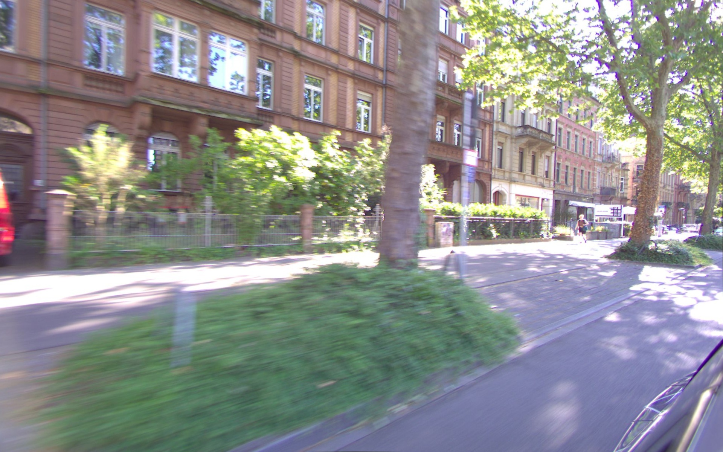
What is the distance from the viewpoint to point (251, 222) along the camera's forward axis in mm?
10086

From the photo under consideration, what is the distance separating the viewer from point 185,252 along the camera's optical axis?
907 cm

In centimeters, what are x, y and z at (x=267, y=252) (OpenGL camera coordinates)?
(-250, -83, -1044)

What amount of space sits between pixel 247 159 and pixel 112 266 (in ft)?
15.7

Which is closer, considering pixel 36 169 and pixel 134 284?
pixel 134 284

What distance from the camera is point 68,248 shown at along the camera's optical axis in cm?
762

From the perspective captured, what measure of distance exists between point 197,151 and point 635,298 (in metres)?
12.3

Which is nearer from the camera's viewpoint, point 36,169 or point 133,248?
point 133,248

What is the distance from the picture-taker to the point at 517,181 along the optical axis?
31546 mm

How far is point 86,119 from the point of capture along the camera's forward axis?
40.9 ft

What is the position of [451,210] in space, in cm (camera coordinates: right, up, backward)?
(423, 47, -1672)

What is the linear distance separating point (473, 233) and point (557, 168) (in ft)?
83.6

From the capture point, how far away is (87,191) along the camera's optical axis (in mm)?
8670

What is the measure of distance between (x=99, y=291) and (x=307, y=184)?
7.55m

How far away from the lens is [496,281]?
314 inches

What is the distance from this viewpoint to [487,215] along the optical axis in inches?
723

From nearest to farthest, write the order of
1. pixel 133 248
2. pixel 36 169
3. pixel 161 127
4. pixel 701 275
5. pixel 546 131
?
pixel 133 248 → pixel 701 275 → pixel 36 169 → pixel 161 127 → pixel 546 131

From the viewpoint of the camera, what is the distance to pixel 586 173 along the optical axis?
42829 millimetres

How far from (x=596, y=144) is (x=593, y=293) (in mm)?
45076

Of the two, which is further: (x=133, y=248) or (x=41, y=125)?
(x=41, y=125)

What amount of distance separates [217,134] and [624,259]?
1627 centimetres

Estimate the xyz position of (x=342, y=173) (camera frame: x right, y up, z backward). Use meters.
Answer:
(-0.49, 1.58, -12.82)

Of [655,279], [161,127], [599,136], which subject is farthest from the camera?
[599,136]
